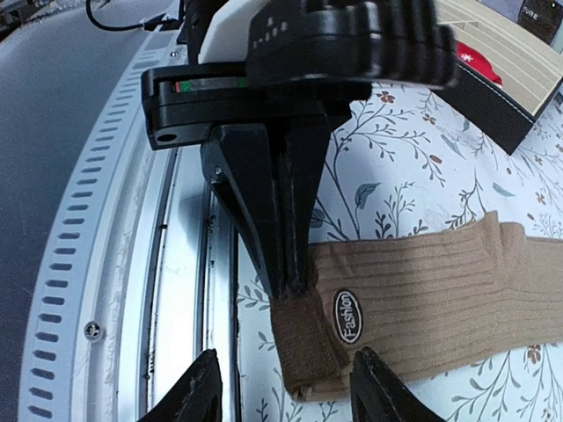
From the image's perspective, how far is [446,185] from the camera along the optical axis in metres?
0.203

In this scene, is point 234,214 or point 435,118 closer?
point 234,214

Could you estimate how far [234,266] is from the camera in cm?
16.1

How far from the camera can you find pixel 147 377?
12.3 cm

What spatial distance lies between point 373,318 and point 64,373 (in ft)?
0.550

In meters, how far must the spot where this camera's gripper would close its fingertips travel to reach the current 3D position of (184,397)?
0.041

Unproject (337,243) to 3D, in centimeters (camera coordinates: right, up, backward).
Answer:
(3.0, -1.9, -16.3)

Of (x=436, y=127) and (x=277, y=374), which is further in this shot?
(x=436, y=127)

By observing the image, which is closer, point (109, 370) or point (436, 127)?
point (109, 370)

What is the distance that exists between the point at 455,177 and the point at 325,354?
172 mm

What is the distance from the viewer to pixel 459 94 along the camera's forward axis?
249 mm

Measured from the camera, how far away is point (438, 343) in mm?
132

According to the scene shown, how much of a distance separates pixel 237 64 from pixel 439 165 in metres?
0.177

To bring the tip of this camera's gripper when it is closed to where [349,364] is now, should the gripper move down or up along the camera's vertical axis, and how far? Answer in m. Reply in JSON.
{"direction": "down", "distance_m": 0.021}

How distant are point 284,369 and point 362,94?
13.0 cm

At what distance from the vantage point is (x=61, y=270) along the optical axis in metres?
0.146

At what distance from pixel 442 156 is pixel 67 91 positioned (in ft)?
1.227

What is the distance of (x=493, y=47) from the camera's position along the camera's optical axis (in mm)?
304

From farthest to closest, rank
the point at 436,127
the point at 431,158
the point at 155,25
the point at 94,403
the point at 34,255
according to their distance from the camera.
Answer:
1. the point at 155,25
2. the point at 436,127
3. the point at 431,158
4. the point at 34,255
5. the point at 94,403

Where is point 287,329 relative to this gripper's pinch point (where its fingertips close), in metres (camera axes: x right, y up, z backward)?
(0.000, -0.001, -0.032)

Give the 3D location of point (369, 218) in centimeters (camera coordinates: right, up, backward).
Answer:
(5.4, -0.6, -18.3)

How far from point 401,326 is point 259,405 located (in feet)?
0.264

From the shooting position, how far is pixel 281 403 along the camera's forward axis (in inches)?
4.78

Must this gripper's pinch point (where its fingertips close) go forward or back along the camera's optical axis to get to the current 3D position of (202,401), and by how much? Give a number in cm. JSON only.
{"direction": "back", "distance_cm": 2.2}

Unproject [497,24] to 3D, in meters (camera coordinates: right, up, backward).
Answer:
(0.344, 0.297, -0.331)

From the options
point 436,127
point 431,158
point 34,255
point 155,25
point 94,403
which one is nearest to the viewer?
point 94,403

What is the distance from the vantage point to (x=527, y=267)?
15.5 cm
